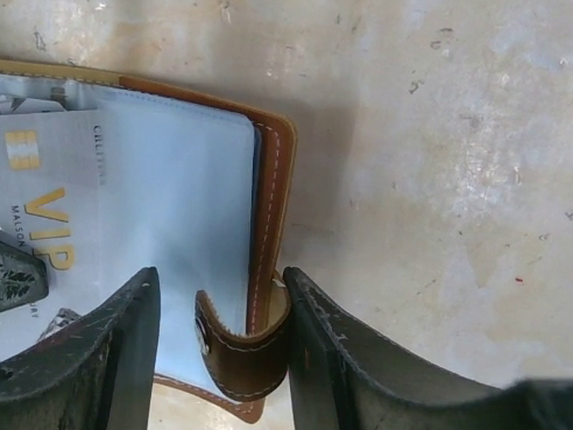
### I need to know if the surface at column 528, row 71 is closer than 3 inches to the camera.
nope

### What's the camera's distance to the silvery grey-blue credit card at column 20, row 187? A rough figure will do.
The silvery grey-blue credit card at column 20, row 187 has a depth from the camera of 6 inches.

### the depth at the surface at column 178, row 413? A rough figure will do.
The z-distance from the camera to the surface at column 178, row 413 is 7 inches.

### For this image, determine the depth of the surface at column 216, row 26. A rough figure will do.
From the look of it, the surface at column 216, row 26 is 5 inches from the camera.

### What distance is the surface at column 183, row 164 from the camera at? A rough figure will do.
The surface at column 183, row 164 is at a depth of 5 inches.

